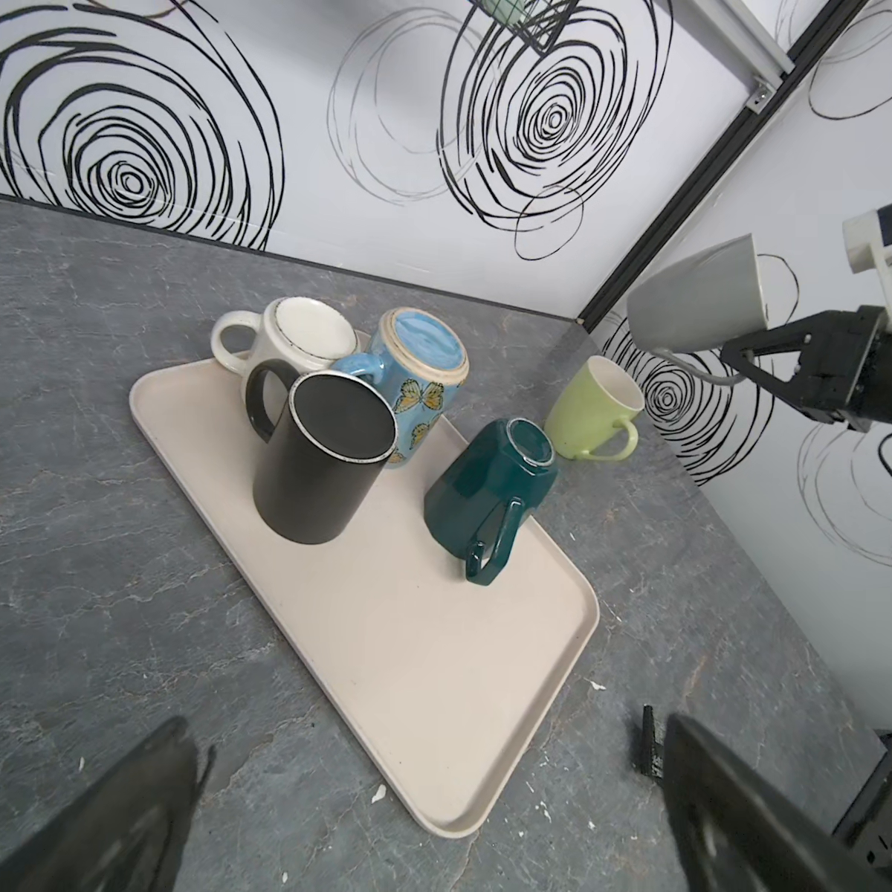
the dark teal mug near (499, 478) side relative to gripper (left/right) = Right.
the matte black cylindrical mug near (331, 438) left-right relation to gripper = Left.
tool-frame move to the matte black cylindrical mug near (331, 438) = 6.2 cm left, 4.8 cm down, 23.2 cm forward.
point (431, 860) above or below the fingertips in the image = Below.
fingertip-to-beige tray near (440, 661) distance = 29.9 cm.
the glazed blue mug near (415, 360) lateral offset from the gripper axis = 0.9 cm left.
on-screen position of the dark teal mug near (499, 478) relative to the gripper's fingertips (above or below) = Above.
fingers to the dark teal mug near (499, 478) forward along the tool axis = 28.1 cm.
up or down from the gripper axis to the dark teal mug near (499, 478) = Down.
